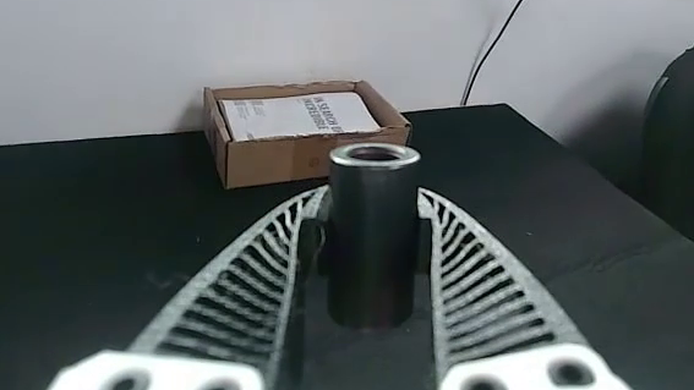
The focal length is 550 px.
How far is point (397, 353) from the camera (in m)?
0.384
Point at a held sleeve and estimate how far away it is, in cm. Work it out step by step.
Position in the image: (373, 247)
Edges: (324, 231), (419, 240)
Apparent size = √((419 - 324)² + (240 - 231)²) = 95 px
Real size ≈ 2.2 cm
Distance from the camera = focal length × real size / apparent size = 550 × 2.2 / 95 = 12.7 cm
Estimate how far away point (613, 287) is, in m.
0.483
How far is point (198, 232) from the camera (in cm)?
46.3
